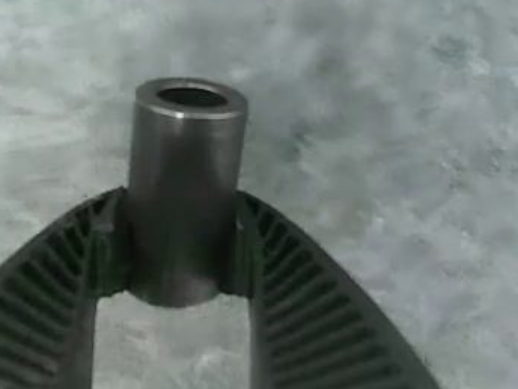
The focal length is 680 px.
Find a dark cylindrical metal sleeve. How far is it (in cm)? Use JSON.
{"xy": [188, 119], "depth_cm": 10.9}
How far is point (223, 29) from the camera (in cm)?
13.7
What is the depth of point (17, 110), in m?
0.137
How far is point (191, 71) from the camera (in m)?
0.138
